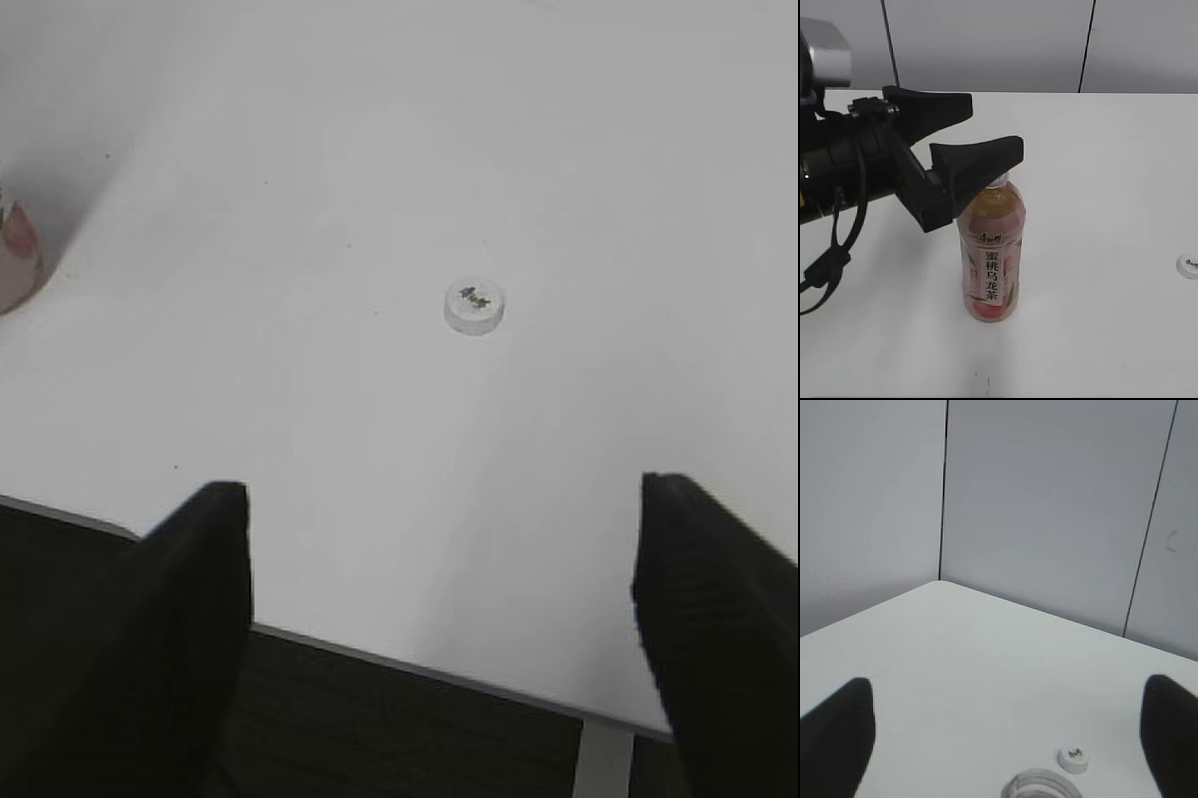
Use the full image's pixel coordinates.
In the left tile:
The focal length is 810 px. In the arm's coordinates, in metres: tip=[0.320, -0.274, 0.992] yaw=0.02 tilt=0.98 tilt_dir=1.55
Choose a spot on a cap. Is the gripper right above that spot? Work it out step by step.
Cap: pixel (475, 306)
Spot straight below the gripper: (402, 744)
Gap right in the picture: about 0.034 m
Gap up in the picture: about 0.207 m
Picture right, in the arm's axes = (cos(yaw), sin(yaw)) = (cos(0.02), sin(0.02)) = (1.000, 0.020)
Picture up, in the arm's axes = (-sin(yaw), cos(yaw)) = (-0.020, 1.000)
Move = gap right * picture right + gap up * picture up = 0.034 * (1.000, 0.020) + 0.207 * (-0.020, 1.000) = (0.030, 0.208) m
Target = tip + move = (0.320, -0.274) + (0.030, 0.208) = (0.350, -0.066) m
Distance to move = sqrt(0.030^2 + 0.208^2) = 0.210 m
Lined up (within 0.02 m)? 0.210 >= 0.02, so no
